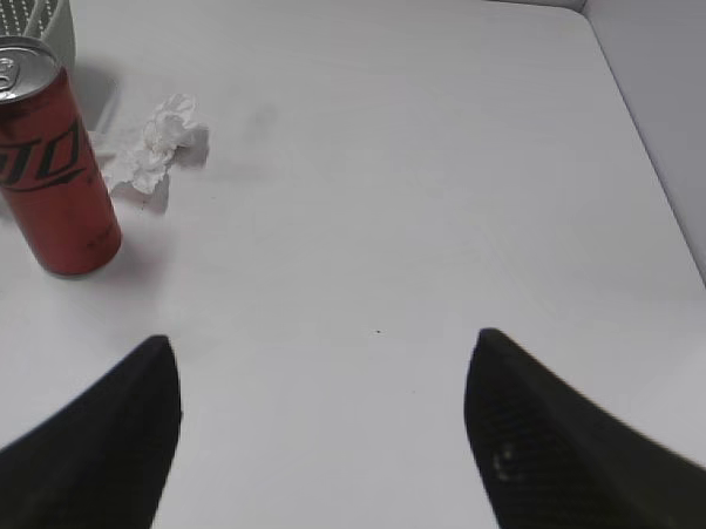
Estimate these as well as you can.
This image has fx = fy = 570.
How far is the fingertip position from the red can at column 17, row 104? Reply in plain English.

The red can at column 17, row 104 sits 235 millimetres from the gripper's fingertips.

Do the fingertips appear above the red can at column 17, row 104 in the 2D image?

No.

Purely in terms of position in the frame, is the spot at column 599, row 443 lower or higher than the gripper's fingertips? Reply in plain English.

The spot at column 599, row 443 is lower in the frame.

